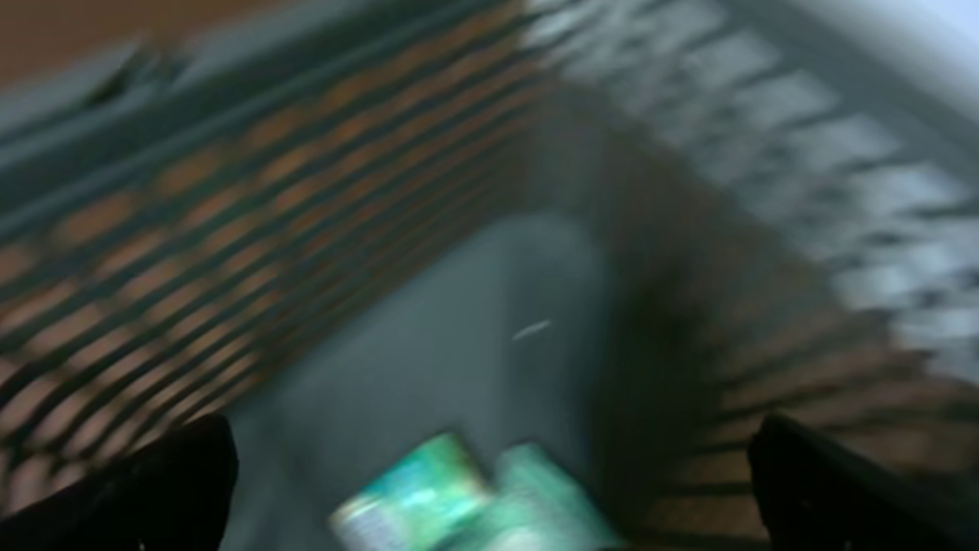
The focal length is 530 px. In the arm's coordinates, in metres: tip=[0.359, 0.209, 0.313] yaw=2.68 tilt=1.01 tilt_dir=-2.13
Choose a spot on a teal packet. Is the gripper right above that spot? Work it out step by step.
Teal packet: at (425, 499)
Spot straight below the gripper: (418, 540)
Offset right in the image ≈ 0.003 m
Offset up in the image ≈ 0.021 m
Image right, in the arm's axes = (cos(yaw), sin(yaw)) = (cos(2.68), sin(2.68)) = (-0.895, 0.445)
Image up, in the arm's axes = (-sin(yaw), cos(yaw)) = (-0.445, -0.895)
Move = offset right · image right + offset up · image up = 0.003 · (-0.895, 0.445) + 0.021 · (-0.445, -0.895) = (-0.012, -0.017) m
New position = tip + move = (0.359, 0.209) + (-0.012, -0.017) = (0.347, 0.192) m
Distance to move = √((-0.012)² + (-0.017)²) = 0.021 m
Lined up (within 0.02 m)? 0.021 ≥ 0.02, so no
